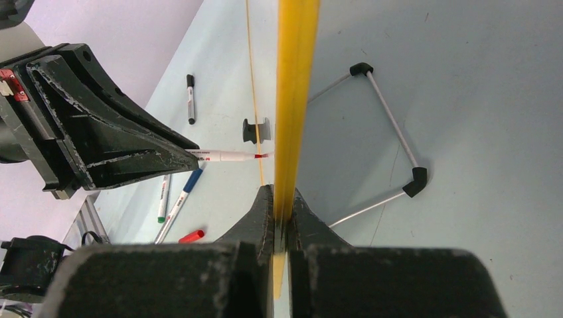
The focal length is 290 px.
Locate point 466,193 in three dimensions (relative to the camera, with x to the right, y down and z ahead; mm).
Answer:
(128, 24, 199)

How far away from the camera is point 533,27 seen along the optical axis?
0.211 m

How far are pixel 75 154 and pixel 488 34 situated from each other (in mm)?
333

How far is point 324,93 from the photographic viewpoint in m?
0.326

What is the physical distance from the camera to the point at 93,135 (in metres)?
0.212

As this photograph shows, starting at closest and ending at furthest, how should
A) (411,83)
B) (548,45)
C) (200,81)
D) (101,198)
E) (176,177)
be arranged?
1. (548,45)
2. (411,83)
3. (176,177)
4. (200,81)
5. (101,198)

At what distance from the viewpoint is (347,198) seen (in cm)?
25.8

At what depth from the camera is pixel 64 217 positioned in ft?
2.405

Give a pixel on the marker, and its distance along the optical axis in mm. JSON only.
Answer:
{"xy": [226, 156], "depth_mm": 245}

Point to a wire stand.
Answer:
(399,130)

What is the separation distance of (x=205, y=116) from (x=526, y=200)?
438 mm

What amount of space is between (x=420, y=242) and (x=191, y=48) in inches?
25.18

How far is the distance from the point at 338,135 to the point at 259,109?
0.144 metres

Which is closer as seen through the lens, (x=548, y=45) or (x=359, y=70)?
(x=548, y=45)

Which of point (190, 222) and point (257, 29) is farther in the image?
point (257, 29)

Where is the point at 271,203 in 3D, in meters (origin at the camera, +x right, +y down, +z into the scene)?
(-0.005, 0.017, 0.113)

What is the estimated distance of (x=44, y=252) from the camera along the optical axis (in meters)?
0.444

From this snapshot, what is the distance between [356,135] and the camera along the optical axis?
27.6cm

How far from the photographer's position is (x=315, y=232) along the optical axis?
0.278ft
